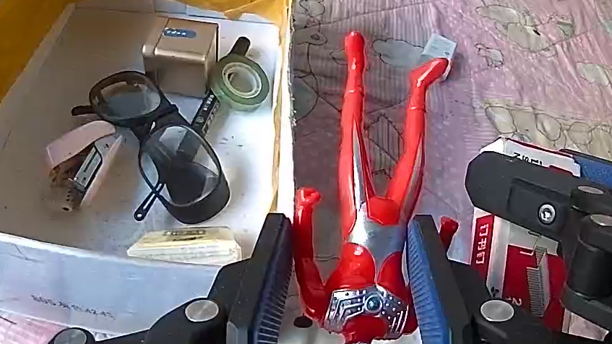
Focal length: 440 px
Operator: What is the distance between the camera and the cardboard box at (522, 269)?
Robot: about 13cm
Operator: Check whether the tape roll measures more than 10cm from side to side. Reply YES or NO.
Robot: NO
